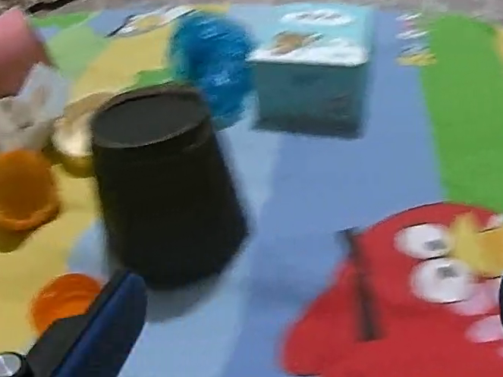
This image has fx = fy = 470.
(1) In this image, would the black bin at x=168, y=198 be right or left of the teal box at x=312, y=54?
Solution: left
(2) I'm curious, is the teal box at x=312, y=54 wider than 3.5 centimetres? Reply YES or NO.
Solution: YES
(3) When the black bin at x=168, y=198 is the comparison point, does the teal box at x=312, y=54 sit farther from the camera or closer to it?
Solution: farther
